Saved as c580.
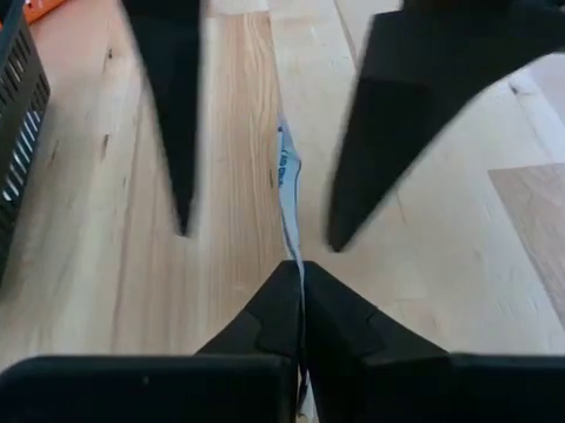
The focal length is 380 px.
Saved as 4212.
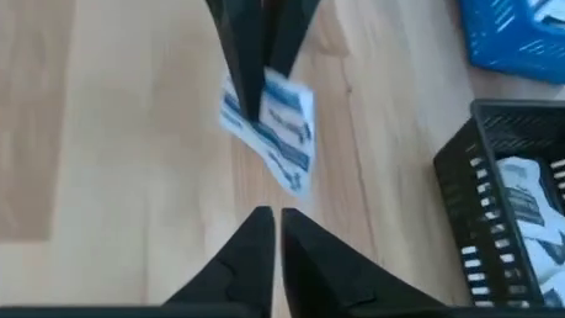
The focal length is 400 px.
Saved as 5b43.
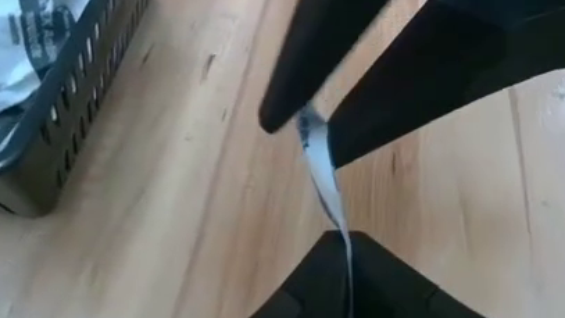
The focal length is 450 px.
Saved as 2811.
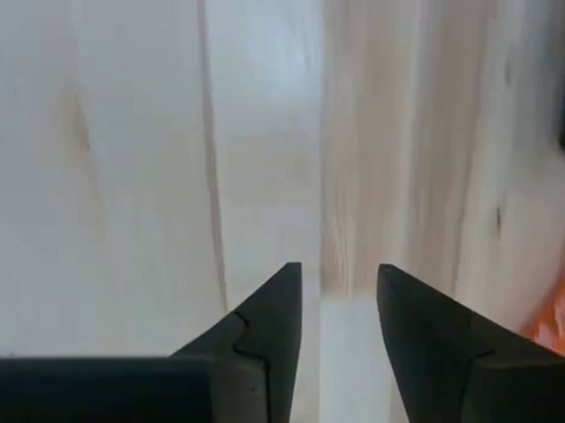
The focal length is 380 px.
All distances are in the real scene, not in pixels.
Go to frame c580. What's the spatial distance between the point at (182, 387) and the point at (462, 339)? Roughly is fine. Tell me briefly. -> Estimated: 5 inches.
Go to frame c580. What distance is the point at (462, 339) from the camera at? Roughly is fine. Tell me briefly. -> Around 5 inches.
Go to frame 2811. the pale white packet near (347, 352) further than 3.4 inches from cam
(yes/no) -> Yes.
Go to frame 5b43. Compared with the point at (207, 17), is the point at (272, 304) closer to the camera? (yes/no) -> Yes.
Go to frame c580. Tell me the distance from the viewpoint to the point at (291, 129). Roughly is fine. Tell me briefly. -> Roughly 8 inches.
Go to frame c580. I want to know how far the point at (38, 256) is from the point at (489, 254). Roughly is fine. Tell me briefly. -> About 8 inches, straight-line.
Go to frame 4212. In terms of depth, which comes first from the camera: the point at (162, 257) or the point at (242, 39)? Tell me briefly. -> Closer: the point at (242, 39)
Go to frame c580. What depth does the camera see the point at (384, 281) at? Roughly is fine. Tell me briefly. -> The point at (384, 281) sits about 6 inches away.
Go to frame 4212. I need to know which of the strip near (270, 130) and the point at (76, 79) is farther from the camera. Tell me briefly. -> The point at (76, 79), by depth.
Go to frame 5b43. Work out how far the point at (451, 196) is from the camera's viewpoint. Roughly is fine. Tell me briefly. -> Roughly 7 inches from the viewpoint.
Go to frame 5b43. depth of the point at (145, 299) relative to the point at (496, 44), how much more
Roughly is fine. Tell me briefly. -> Something like 2 inches.
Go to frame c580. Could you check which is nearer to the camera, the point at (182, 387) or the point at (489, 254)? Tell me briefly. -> Pretty sure it's the point at (182, 387).
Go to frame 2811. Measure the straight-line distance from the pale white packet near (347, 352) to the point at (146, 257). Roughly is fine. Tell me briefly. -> Roughly 4 inches in a straight line.
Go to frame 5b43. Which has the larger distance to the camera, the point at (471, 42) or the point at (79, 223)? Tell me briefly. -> Farther: the point at (79, 223)
